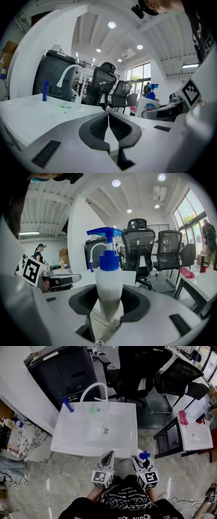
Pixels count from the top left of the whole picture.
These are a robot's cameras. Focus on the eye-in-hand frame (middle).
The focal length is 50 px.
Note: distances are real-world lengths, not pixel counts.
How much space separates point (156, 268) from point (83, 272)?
1.191 meters

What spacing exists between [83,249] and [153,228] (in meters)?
6.304

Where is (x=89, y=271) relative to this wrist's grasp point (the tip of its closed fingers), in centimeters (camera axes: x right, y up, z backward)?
(-30.1, -12.7, -64.8)

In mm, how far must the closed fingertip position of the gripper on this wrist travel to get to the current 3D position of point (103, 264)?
55

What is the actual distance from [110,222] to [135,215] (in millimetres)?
2948

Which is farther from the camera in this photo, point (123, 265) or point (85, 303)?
point (123, 265)

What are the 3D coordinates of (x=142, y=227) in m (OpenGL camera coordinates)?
(0.428, 0.408, -0.527)

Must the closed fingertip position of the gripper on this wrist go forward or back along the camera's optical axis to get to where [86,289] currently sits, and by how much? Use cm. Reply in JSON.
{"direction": "back", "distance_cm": 3.1}

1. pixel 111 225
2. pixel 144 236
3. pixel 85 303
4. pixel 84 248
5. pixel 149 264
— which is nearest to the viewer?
pixel 85 303

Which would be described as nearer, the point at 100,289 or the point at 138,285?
the point at 100,289

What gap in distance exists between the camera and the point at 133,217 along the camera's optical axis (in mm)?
4290

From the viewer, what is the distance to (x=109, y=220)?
17.189 feet

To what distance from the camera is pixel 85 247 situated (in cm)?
102.7

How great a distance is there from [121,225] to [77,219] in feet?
19.884

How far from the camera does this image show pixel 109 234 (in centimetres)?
7.3

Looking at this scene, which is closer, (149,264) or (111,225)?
(149,264)

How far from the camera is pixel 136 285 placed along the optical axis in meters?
0.995

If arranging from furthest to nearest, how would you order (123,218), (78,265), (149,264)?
1. (123,218)
2. (78,265)
3. (149,264)

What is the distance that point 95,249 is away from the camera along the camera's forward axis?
93.2 cm

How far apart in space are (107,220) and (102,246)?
6269mm

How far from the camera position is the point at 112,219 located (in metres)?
5.067

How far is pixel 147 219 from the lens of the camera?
369.8 cm

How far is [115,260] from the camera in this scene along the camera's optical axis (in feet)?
0.246

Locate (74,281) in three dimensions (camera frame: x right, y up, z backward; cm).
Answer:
(-11.3, -7.1, -14.1)

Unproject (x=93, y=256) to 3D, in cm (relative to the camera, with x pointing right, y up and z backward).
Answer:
(-31.9, 7.1, -96.4)

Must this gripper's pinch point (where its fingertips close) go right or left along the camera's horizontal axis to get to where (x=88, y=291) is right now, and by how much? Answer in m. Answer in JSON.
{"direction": "left", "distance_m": 0.027}

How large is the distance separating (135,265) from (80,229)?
3.995 ft
